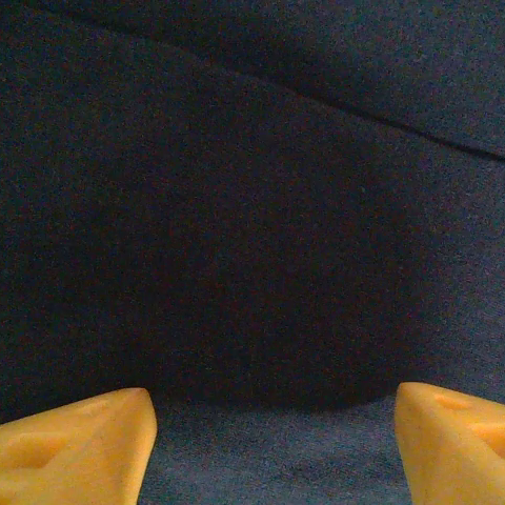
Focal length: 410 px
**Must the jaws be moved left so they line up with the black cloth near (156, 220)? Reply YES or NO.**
YES

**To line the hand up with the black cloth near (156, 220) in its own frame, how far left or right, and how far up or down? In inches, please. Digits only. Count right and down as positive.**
(-0.9, -1.6)

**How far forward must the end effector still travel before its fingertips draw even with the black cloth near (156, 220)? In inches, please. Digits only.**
0.4

